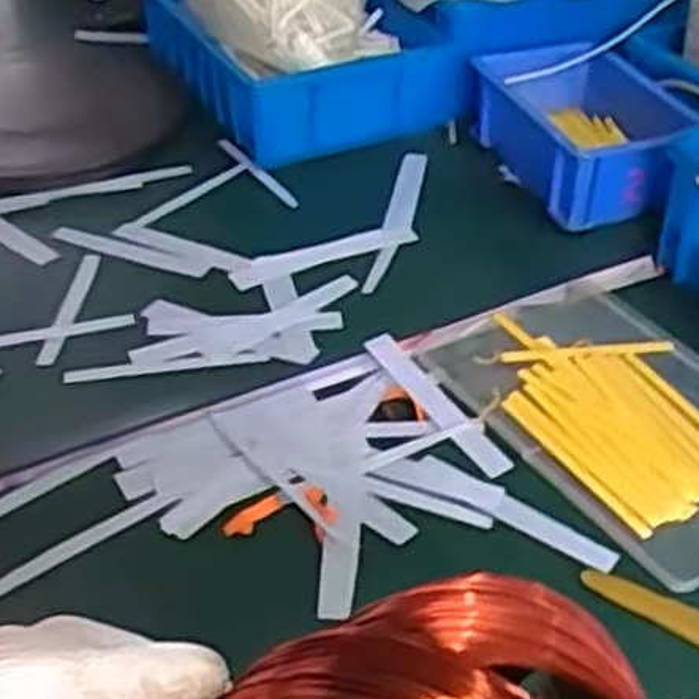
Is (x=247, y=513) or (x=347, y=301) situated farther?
(x=347, y=301)

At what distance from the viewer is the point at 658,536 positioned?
447mm

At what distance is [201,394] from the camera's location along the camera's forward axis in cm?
50.4

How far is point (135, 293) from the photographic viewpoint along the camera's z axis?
0.563 meters

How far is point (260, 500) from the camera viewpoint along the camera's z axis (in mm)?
459

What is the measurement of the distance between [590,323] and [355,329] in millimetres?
131

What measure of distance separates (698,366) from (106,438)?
29.7 centimetres

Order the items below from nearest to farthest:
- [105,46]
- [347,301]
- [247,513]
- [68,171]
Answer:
[247,513] → [347,301] → [68,171] → [105,46]

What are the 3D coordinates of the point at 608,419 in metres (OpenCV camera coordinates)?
(0.122, 0.033, 0.492)

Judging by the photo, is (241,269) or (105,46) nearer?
(241,269)

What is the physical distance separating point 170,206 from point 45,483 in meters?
0.229

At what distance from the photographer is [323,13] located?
0.686 meters

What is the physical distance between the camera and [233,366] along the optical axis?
0.518 meters

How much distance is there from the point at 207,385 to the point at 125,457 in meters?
0.055

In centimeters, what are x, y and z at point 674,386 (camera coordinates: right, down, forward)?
(16.3, 1.9, 52.3)

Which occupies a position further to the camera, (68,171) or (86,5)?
(86,5)

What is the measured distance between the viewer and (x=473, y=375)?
52.1 centimetres

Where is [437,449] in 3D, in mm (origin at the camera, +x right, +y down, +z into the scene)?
(41, 47, 490)

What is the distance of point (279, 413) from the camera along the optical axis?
502 millimetres

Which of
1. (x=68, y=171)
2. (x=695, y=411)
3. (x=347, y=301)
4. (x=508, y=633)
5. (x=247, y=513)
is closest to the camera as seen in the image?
(x=508, y=633)

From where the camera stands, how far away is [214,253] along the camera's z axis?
593 millimetres

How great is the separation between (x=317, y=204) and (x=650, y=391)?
0.766ft

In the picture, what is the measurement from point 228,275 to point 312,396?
0.103 metres
